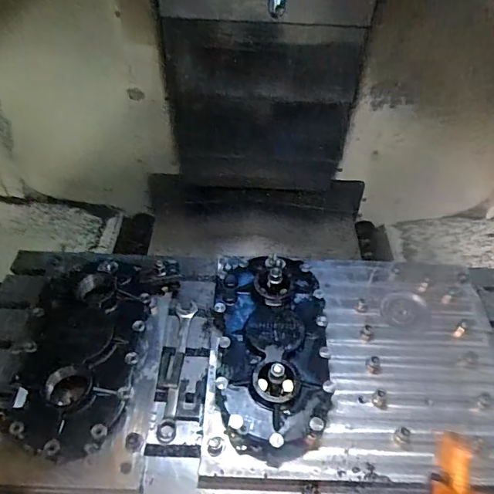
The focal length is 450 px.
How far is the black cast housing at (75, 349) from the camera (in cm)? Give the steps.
Edges: (110, 261), (47, 458)
Physical size ≈ 40.2 cm
Size in pixels = √((110 − 47)² + (458 − 261)²) = 207 px
Depth = focal length × physical size ÷ size in pixels = 450 × 40.2 ÷ 207 = 87.4 cm
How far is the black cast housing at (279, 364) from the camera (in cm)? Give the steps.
Edges: (264, 257), (277, 449)
Physical size ≈ 37.6 cm
Size in pixels = √((277 − 264)² + (449 − 257)²) = 192 px
Depth = focal length × physical size ÷ size in pixels = 450 × 37.6 ÷ 192 = 88.1 cm
